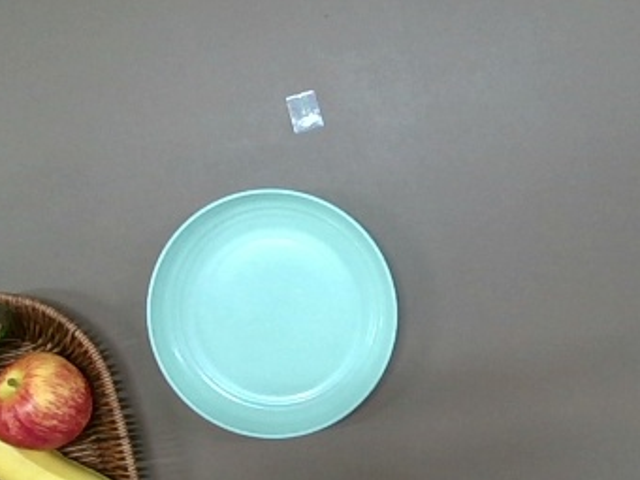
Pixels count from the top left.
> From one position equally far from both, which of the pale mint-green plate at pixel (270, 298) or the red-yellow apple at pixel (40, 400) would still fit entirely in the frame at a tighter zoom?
The red-yellow apple.
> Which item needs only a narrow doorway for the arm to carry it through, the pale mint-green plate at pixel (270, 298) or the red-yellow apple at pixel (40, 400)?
The red-yellow apple.
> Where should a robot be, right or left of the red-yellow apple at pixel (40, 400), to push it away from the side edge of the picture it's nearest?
Left.
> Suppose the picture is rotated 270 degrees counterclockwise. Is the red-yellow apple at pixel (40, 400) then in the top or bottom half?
Top.
